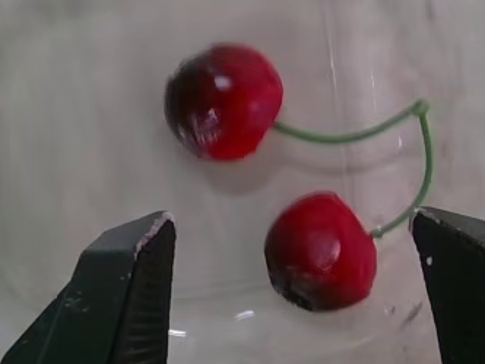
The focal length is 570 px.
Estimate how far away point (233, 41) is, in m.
0.17
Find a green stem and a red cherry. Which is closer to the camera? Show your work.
Green stem: at (313, 136), depth ≈ 17.1 cm
Red cherry: at (222, 107), depth ≈ 14.9 cm
Compare the depths: 14.9 < 17.1
Closer to the camera: red cherry
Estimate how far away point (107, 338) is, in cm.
6.5
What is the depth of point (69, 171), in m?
0.16
